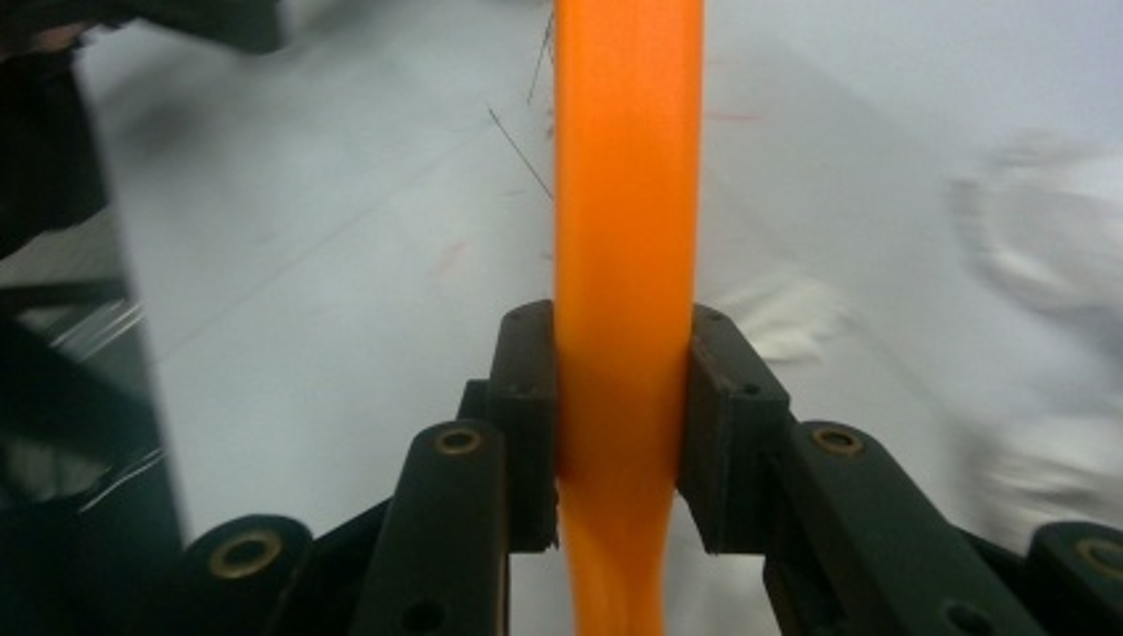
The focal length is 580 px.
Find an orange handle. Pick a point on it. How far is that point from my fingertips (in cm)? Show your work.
Where the fingertips would meet: at (605, 361), depth ≈ 11.2 cm
Orange handle: at (629, 41), depth ≈ 8.1 cm
Forward = object depth - fingertip depth = 8.1 - 11.2 = -3.1 cm
Right of the fingertips ≈ 0.1 cm
Down from the fingertips ≈ -4.8 cm
Straight-line distance = sqrt(forward^2 + right^2 + down^2) = sqrt((-3.1)^2 + 0.1^2 + (-4.8)^2) = 5.7 cm
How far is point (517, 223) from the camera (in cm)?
18.9
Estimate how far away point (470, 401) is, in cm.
8.7
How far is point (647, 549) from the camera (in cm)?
9.6
